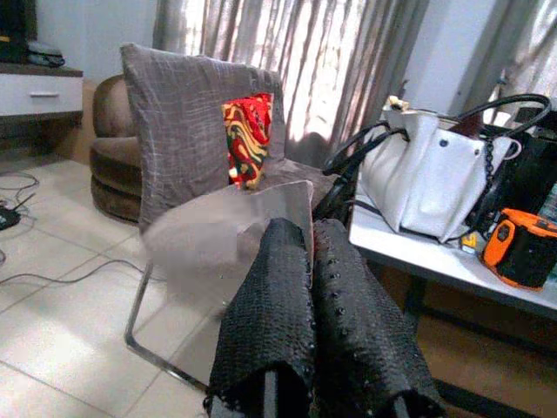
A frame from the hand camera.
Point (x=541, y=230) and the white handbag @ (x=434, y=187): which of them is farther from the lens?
The white handbag @ (x=434, y=187) is the farther one.
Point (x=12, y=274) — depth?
It's 123.2 centimetres away.
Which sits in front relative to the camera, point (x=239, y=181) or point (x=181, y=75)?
Point (x=181, y=75), by the look of it.
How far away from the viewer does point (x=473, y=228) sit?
56.0 centimetres, roughly.
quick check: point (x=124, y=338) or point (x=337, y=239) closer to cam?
The closer one is point (x=337, y=239).
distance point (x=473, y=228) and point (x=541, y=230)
Best guess: 11.7 centimetres.
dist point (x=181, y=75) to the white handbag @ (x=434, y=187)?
Roughly 72.6 centimetres.
